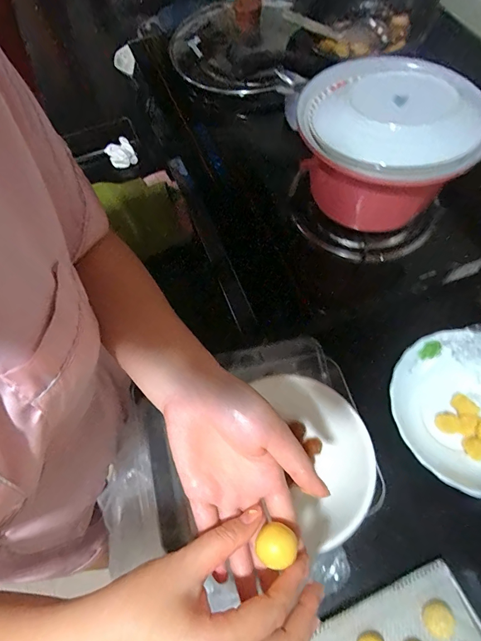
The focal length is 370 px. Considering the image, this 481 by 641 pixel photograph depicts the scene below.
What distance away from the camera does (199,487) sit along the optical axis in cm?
25.3

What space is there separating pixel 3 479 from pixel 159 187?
0.551m

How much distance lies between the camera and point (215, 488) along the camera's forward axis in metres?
0.254

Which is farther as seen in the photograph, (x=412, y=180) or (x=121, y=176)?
(x=121, y=176)

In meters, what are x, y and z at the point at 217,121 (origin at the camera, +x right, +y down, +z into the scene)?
(-0.041, -0.357, 0.697)

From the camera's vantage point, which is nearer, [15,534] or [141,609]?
[141,609]

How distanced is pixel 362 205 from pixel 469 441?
1.032 ft

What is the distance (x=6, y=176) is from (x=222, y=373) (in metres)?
0.172

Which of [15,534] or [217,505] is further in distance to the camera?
[15,534]

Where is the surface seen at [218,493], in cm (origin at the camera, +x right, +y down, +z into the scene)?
(-1.6, 12.5, 25.4)

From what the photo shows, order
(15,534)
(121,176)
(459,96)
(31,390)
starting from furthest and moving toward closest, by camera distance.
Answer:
(121,176)
(459,96)
(15,534)
(31,390)

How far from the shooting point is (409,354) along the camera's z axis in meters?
0.457

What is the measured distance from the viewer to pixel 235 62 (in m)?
0.749

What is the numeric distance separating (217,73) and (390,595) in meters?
0.826

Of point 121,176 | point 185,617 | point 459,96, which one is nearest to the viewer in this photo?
point 185,617

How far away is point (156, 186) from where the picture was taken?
0.665 meters

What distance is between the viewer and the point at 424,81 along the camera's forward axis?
0.418m

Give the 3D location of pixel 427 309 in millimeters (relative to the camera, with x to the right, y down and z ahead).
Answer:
(281, -13, 550)

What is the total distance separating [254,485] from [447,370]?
1.128ft

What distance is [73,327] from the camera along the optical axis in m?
0.246

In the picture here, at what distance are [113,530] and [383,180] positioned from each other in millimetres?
465

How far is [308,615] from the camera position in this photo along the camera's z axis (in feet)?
0.747

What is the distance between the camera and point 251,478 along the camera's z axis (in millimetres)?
256
